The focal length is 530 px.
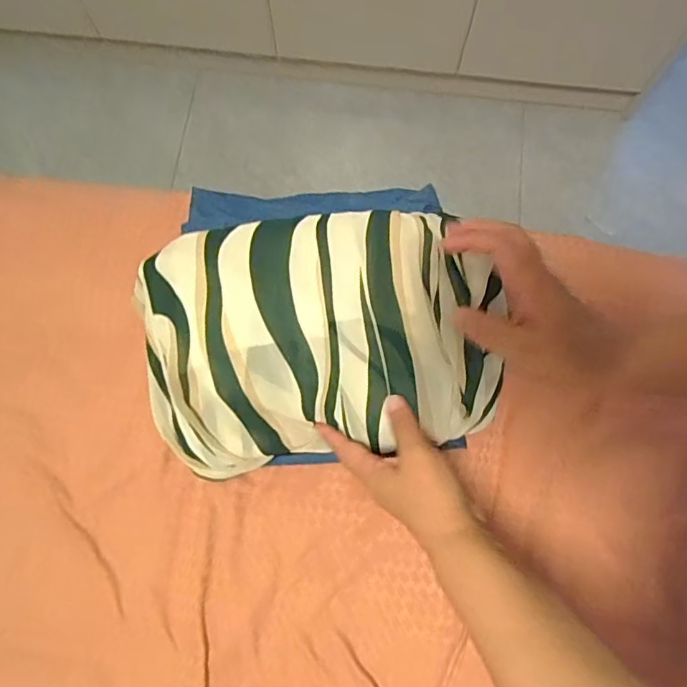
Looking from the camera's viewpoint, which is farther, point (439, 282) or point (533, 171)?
point (533, 171)

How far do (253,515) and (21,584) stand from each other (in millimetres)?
241

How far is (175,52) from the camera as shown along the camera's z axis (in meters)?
1.32

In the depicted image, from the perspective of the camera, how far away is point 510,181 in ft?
3.92

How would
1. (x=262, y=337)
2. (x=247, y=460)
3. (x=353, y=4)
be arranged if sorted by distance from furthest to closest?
1. (x=353, y=4)
2. (x=247, y=460)
3. (x=262, y=337)

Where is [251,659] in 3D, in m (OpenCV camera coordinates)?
(-0.091, 0.310, 0.521)

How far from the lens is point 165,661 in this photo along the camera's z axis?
0.51 m

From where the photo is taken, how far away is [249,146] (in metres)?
1.21

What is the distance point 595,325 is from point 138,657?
1.677ft

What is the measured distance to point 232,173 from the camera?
1.23 metres

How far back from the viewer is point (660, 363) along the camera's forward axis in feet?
1.09

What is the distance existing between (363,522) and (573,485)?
22.1 cm

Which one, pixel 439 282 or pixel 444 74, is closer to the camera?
pixel 439 282

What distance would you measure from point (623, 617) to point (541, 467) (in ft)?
0.54

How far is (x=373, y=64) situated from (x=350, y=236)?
1.00m

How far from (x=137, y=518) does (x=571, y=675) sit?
432mm

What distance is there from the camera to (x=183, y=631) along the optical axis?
0.52m

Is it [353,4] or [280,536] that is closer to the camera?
[280,536]

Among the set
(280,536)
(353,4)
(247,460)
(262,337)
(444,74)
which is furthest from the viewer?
(444,74)

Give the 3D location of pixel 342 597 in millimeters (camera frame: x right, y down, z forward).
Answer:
(-1, 254, 531)

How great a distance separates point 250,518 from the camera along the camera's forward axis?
54.8cm

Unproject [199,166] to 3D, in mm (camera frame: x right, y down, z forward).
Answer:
(-328, -401, 1202)

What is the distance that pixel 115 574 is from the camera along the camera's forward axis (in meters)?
0.54
